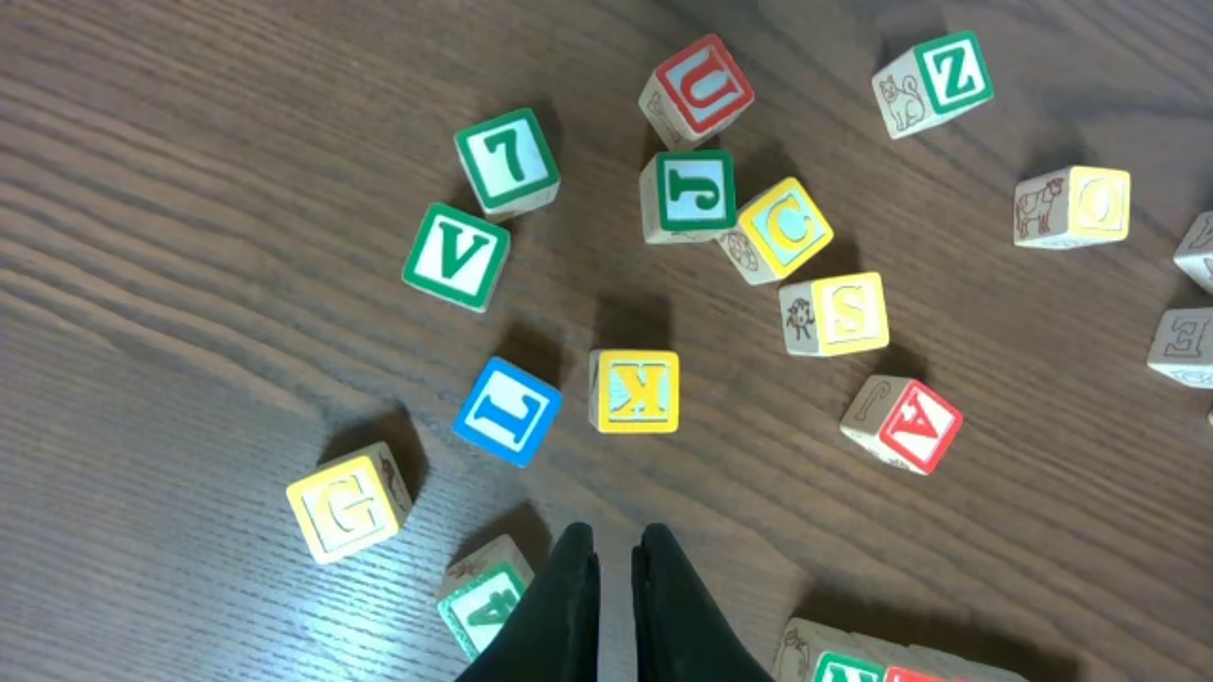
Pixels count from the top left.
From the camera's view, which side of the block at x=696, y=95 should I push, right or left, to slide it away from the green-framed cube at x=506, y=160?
left
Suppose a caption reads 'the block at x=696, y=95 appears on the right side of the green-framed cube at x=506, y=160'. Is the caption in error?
no
